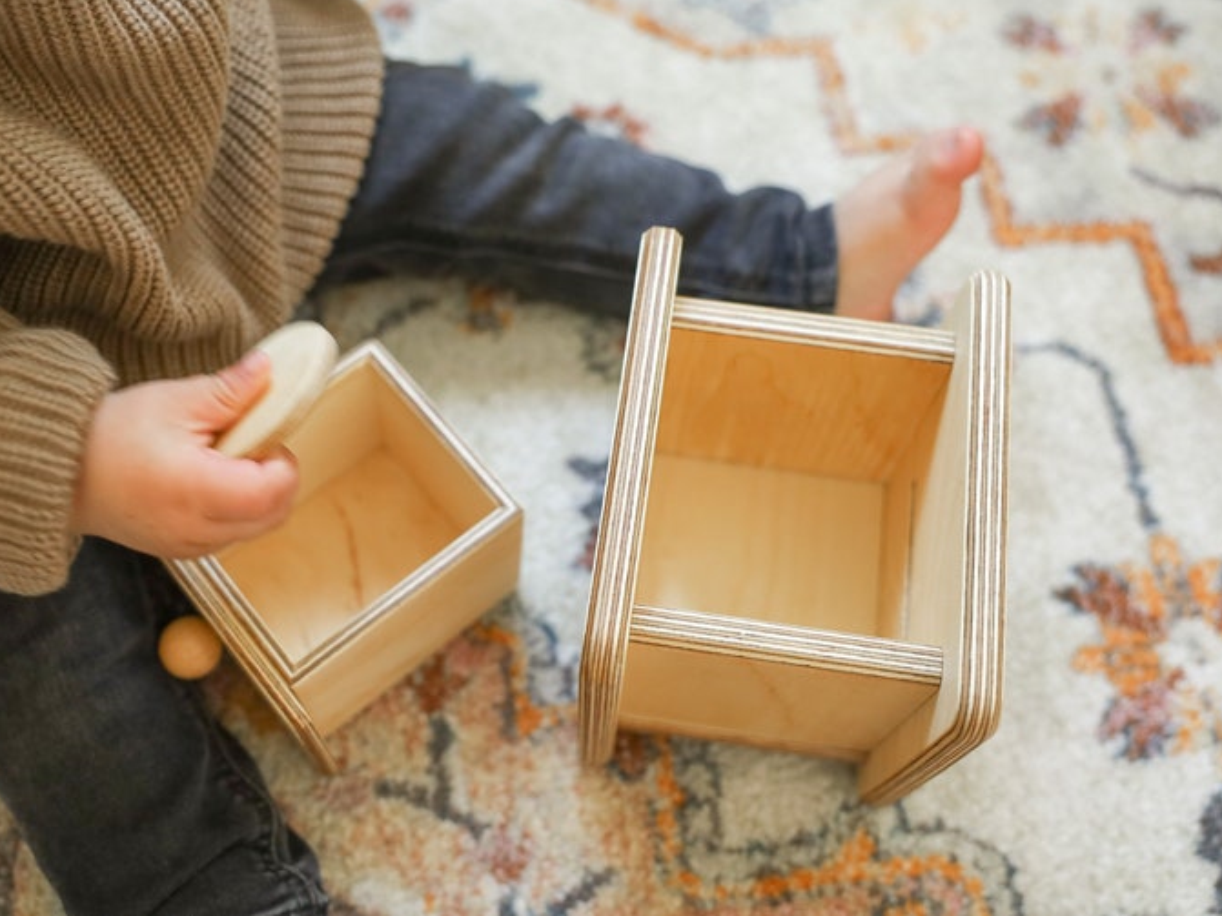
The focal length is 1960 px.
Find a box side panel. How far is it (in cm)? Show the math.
Pixel: (960, 556)
Edge pixels: (927, 778), (993, 275)
Size in pixels = sqrt((993 - 927)^2 + (778 - 275)^2) = 507 px
Actual size: about 16.8 cm
Distance from the camera = focal length * actual size / size in pixels = 1960 * 16.8 / 507 = 64.9 cm
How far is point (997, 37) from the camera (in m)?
0.931
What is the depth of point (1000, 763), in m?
0.765
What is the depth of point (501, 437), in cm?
82.6
